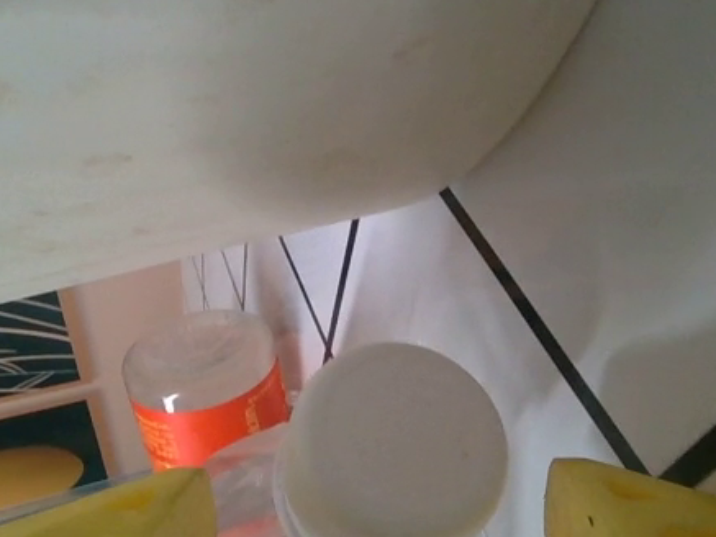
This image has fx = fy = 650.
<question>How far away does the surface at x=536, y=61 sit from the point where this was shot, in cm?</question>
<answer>8.6 centimetres.</answer>
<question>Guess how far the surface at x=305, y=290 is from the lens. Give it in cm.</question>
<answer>23.6 centimetres.</answer>
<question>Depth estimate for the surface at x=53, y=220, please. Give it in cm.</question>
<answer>7.7 centimetres.</answer>
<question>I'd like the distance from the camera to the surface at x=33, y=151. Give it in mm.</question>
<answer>65 millimetres.</answer>
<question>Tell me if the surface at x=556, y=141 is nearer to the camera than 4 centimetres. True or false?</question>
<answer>False.</answer>
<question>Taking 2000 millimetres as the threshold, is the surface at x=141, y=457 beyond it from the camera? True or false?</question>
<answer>False.</answer>
